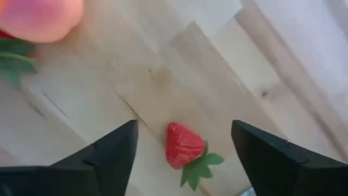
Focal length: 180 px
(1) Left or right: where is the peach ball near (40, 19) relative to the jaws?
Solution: left
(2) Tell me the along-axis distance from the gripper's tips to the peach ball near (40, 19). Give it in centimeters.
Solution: ~1.2 centimeters
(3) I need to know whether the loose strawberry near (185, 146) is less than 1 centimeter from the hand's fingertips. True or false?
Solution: false
